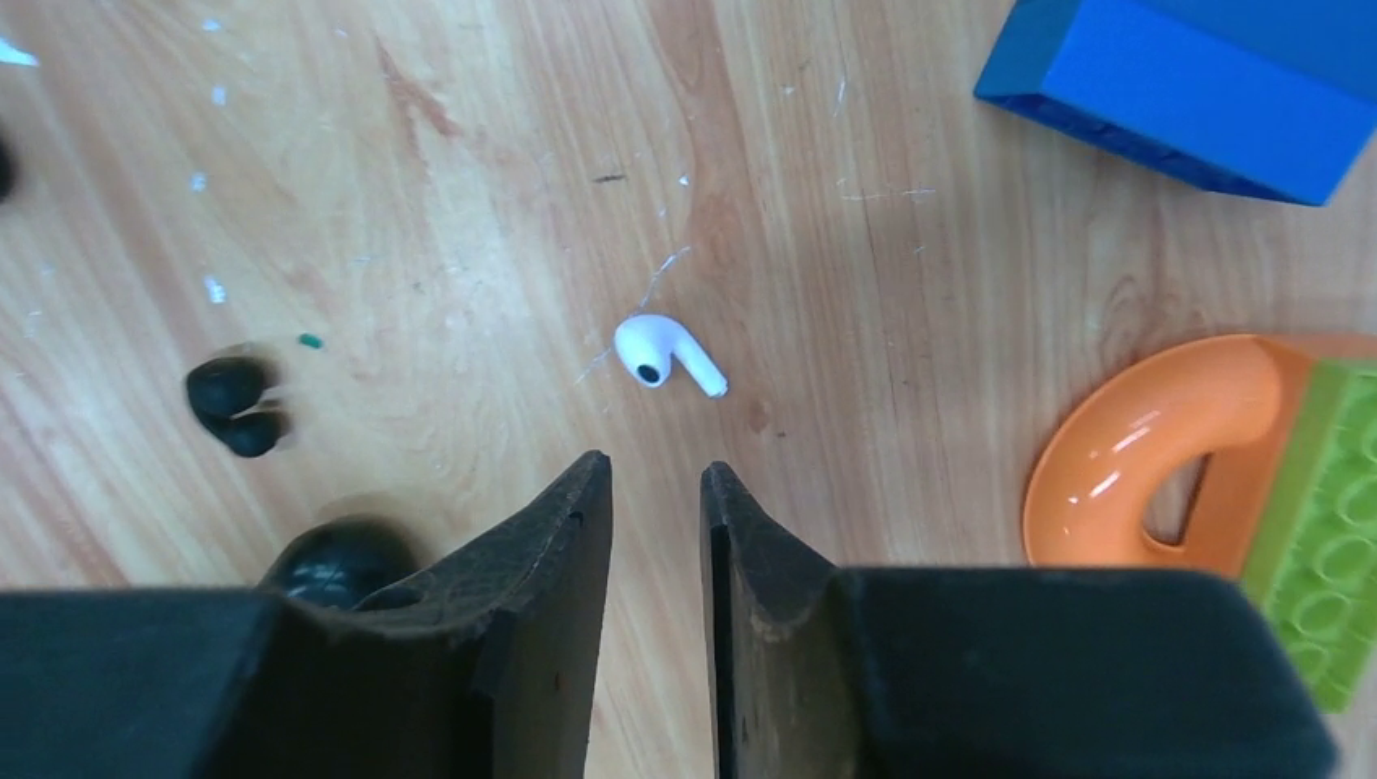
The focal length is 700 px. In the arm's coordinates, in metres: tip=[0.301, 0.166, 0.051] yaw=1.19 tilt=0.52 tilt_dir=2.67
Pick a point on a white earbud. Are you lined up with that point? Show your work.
White earbud: pixel (651, 340)
Going straight down, the gripper lands at: (653, 403)
Error right in the picture ≈ 0.001 m
Error up in the picture ≈ 0.020 m
Picture right, in the arm's axes = (cos(yaw), sin(yaw)) = (cos(1.19), sin(1.19)) = (0.372, 0.928)
Picture up, in the arm's axes = (-sin(yaw), cos(yaw)) = (-0.928, 0.372)
Move = error right * picture right + error up * picture up = 0.001 * (0.372, 0.928) + 0.020 * (-0.928, 0.372) = (-0.018, 0.008) m
Goal = tip + move = (0.301, 0.166) + (-0.018, 0.008) = (0.283, 0.174) m
Distance to move = sqrt((-0.018)^2 + 0.008^2) = 0.01970 m
Lined up (within 0.02 m)? 0.01970 < 0.02, so yes
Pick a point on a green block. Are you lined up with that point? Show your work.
Green block: pixel (1307, 583)
Going straight down, the gripper lands at: (653, 403)
Error right in the picture ≈ 0.159 m
Error up in the picture ≈ -0.037 m
Picture right, in the arm's axes = (cos(yaw), sin(yaw)) = (cos(1.19), sin(1.19)) = (0.372, 0.928)
Picture up, in the arm's axes = (-sin(yaw), cos(yaw)) = (-0.928, 0.372)
Move = error right * picture right + error up * picture up = 0.159 * (0.372, 0.928) + (-0.037) * (-0.928, 0.372) = (0.093, 0.134) m
Goal = tip + move = (0.301, 0.166) + (0.093, 0.134) = (0.394, 0.300) m
Distance to move = sqrt(0.093^2 + 0.134^2) = 0.163 m
Lined up (within 0.02 m)? 0.163 >= 0.02, so no
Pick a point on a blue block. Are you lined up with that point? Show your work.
Blue block: pixel (1217, 88)
Going straight down, the gripper lands at: (653, 403)
Error right in the picture ≈ 0.106 m
Error up in the picture ≈ 0.074 m
Picture right, in the arm's axes = (cos(yaw), sin(yaw)) = (cos(1.19), sin(1.19)) = (0.372, 0.928)
Picture up, in the arm's axes = (-sin(yaw), cos(yaw)) = (-0.928, 0.372)
Move = error right * picture right + error up * picture up = 0.106 * (0.372, 0.928) + 0.074 * (-0.928, 0.372) = (-0.029, 0.126) m
Goal = tip + move = (0.301, 0.166) + (-0.029, 0.126) = (0.272, 0.292) m
Distance to move = sqrt((-0.029)^2 + 0.126^2) = 0.129 m
Lined up (within 0.02 m)? 0.129 >= 0.02, so no
